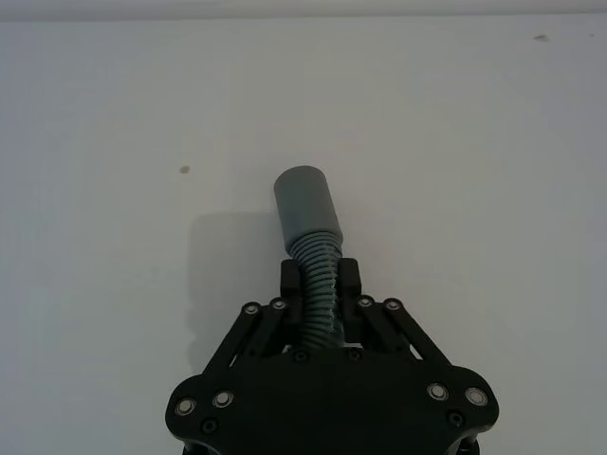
Looking at this photo, what's the depth of the point at x=275, y=120? Roughly is fine.
about 10 inches
What is the depth value of the point at x=530, y=94? Roughly is fine.
about 10 inches
Let me know the depth of the point at x=164, y=394. Roughly is fine.
about 6 inches
Tell me the distance between the camera and the point at x=228, y=64. Roughly is fine.
about 11 inches
Report the point-to-point distance between the point at x=275, y=120 and the point at x=137, y=302. Roughly is fine.
about 6 inches
I wonder if the point at x=137, y=302 is further away from the camera than the point at x=432, y=354. Return a boolean.
true
From the camera, how far is the point at x=45, y=27? Roughly is fine.
about 13 inches
